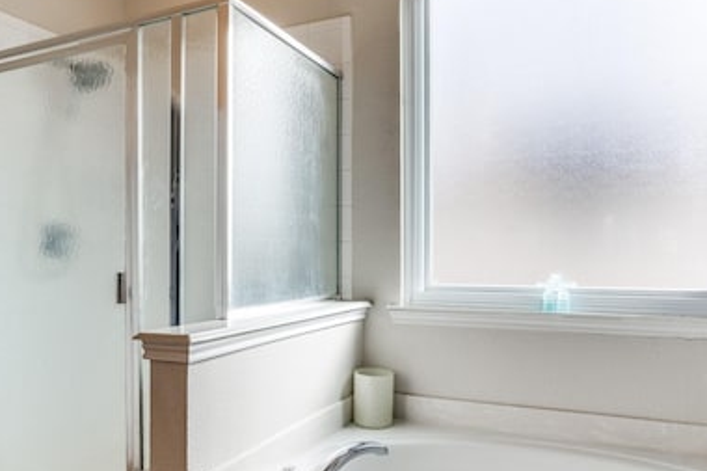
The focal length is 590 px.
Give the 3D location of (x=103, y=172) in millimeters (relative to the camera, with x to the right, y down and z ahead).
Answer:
(-864, -216, 1978)

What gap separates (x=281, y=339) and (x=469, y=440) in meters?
0.75

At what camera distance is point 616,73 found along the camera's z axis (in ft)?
6.69

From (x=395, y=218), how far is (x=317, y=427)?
2.68 feet

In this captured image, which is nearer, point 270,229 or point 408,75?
point 270,229

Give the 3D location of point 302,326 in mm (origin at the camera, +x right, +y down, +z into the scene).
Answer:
(-162, 284, 1806)

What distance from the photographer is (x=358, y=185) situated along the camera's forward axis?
2292 millimetres

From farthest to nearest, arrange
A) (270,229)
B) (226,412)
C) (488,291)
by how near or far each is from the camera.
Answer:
(488,291)
(270,229)
(226,412)

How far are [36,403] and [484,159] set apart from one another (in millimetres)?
1885

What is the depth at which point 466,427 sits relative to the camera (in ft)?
6.89

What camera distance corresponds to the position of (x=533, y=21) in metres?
2.17

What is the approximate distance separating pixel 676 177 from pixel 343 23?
4.33 ft

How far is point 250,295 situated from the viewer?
1.69 metres

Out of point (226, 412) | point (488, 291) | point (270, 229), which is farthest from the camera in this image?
point (488, 291)

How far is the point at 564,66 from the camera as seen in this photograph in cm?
211

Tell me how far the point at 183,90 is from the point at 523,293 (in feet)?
4.37

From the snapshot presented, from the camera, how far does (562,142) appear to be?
2096 mm

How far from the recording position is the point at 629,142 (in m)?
2.01

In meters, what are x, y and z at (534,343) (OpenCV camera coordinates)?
(0.61, 0.37, 2.03)

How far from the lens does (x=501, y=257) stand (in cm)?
216

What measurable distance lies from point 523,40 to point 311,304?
1.22 meters

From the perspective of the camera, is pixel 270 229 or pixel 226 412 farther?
pixel 270 229
